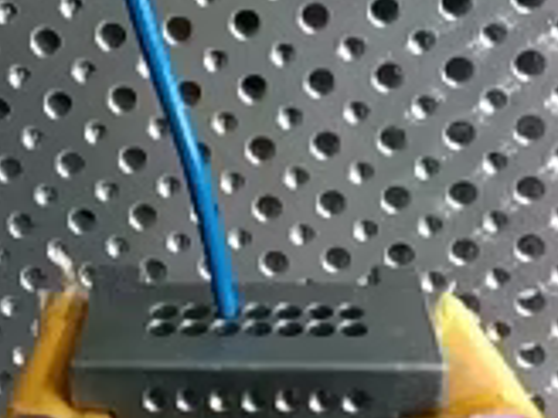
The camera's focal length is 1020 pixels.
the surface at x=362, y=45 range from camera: 30 cm
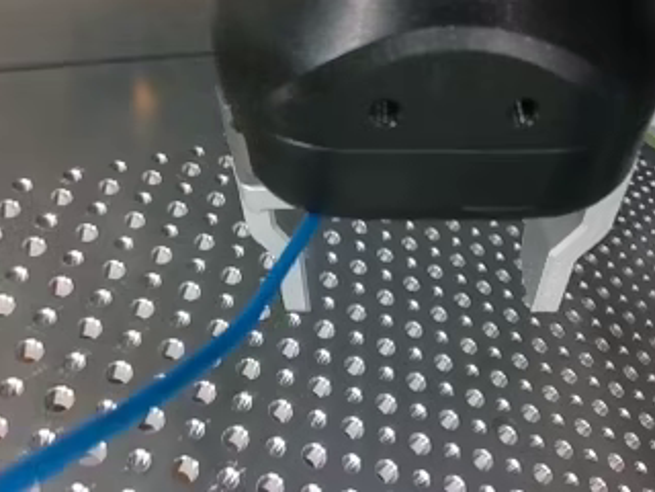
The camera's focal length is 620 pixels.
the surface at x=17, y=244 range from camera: 23 cm
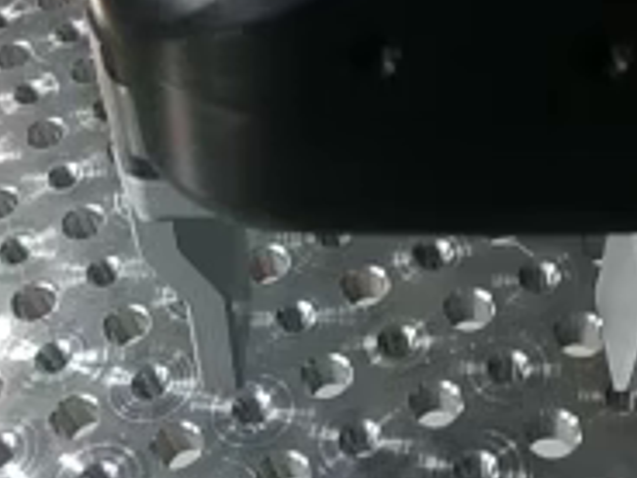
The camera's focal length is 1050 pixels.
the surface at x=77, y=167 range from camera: 22 cm
